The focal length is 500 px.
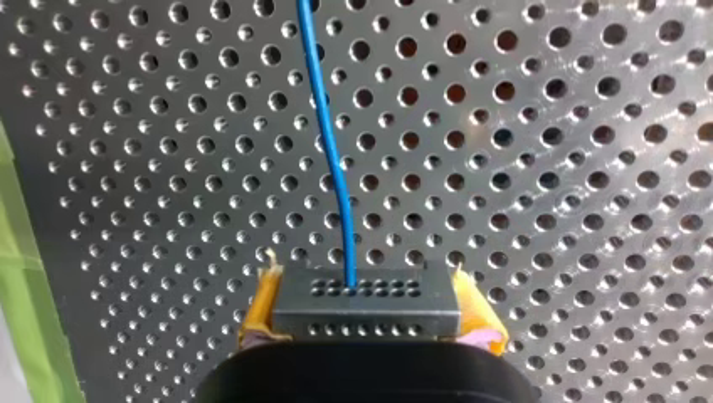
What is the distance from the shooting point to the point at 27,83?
0.253 meters

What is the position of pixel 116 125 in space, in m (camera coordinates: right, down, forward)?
(-0.121, -0.045, 0.254)

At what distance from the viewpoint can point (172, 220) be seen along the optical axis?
27.1cm

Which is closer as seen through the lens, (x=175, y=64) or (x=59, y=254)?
(x=175, y=64)

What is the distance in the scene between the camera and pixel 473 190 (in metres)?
0.233

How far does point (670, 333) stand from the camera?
246 millimetres

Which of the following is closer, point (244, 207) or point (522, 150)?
point (522, 150)

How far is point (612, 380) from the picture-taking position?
261mm

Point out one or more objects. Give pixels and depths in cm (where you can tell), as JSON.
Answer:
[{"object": "connector", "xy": [362, 289]}, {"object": "perforated table", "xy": [547, 168], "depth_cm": 22.3}, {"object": "blue cable", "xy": [328, 143]}]

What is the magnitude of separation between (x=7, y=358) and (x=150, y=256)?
0.157 metres

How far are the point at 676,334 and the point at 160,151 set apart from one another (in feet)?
0.881

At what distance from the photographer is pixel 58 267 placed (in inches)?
11.79

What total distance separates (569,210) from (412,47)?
0.331 ft

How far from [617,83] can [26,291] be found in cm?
34.2

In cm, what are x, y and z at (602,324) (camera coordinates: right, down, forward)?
(12.0, 5.4, 24.9)

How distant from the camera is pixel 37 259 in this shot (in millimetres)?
300

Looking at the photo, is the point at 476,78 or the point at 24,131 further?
the point at 24,131

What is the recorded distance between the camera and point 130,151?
25.9cm
